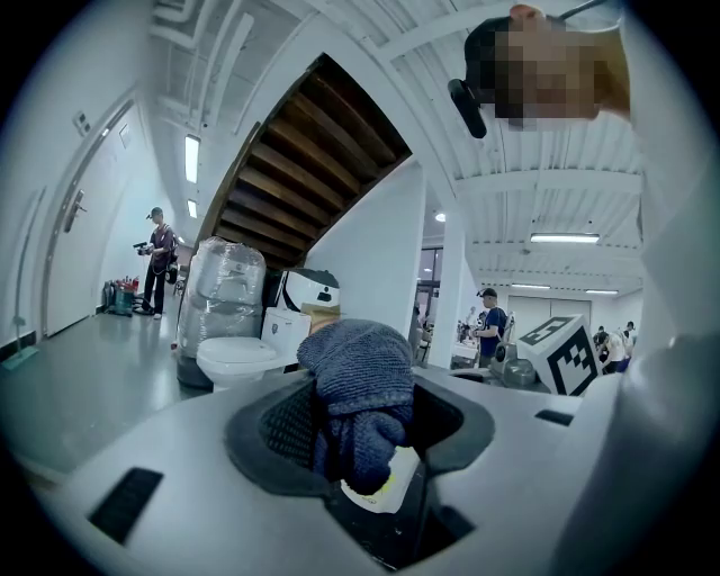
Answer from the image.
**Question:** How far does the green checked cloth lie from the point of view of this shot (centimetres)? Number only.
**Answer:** not in the image

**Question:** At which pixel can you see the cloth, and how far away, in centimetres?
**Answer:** <354, 394>, 7 cm

